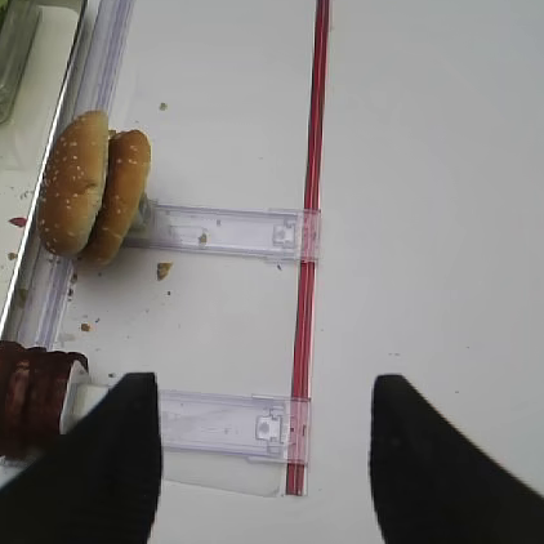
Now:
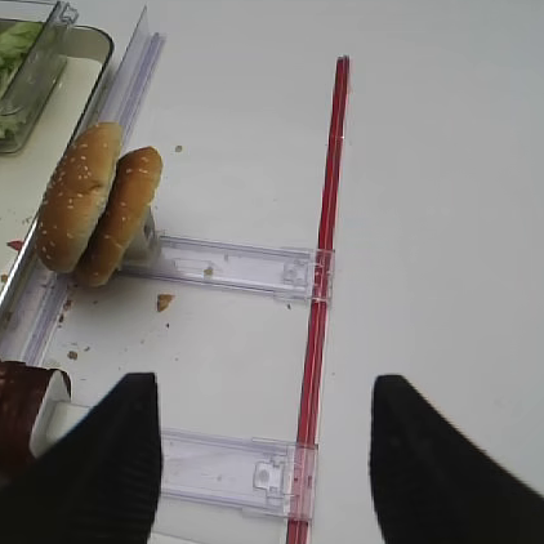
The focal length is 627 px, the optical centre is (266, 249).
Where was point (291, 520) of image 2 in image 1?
[290, 464]
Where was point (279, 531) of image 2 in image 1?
[279, 474]
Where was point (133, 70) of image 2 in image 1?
[109, 16]
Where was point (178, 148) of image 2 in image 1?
[162, 106]
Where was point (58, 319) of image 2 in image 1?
[67, 293]
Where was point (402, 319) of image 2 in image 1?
[384, 273]
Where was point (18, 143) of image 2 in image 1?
[4, 113]
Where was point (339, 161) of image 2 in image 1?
[322, 111]
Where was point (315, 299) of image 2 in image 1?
[303, 260]
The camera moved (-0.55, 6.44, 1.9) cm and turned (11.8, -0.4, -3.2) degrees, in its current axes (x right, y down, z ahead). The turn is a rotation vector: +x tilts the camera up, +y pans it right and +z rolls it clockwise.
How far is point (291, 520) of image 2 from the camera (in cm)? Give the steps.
In image 1: (290, 464)
Lens distortion: small
Corrected for the turn = (290, 464) rotated by (-11.8, 0.4, 3.2) degrees = (280, 623)
Disparity in y = 623 − 520 = 103 px
Pixels from centre = 623 − 249 = 374 px
Depth = (focal length × move down − pixels from centre × move ahead) ÷ disparity = (627 × 6.44 − 374 × 1.9) ÷ 103 = (4037.88 − 710.6) ÷ 103 = 3327.28 ÷ 103 = 32.3 cm
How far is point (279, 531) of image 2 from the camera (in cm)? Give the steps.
In image 1: (279, 474)
Lens distortion: small
Corrected for the turn = (279, 474) rotated by (-11.8, 0.4, 3.2) degrees = (267, 634)
Disparity in y = 634 − 531 = 103 px
Pixels from centre = 634 − 249 = 385 px
Depth = (focal length × move down − pixels from centre × move ahead) ÷ disparity = (627 × 6.44 − 385 × 1.9) ÷ 103 = (4037.88 − 731.5) ÷ 103 = 3306.38 ÷ 103 = 32.1 cm
